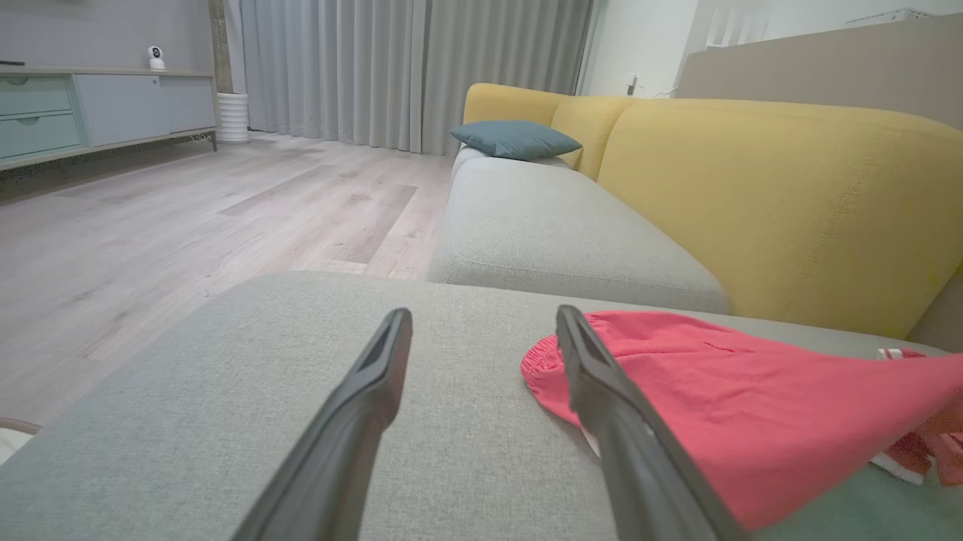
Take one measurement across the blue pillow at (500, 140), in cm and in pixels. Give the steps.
Physical size ≈ 56.3 cm
Edge pixels: (459, 140), (575, 140)
Size in pixels = 575 − 459 = 116 px
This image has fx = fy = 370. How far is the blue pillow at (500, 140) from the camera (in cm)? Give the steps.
Distance = focal length × physical size / size in pixels = 370 × 56.3 / 116 = 179.6 cm
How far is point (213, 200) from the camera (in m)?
1.662
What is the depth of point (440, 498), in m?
0.214
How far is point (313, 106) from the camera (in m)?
3.402
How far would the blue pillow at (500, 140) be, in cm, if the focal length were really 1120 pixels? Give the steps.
Distance = focal length × physical size / size in pixels = 1120 × 56.3 / 116 = 543.6 cm
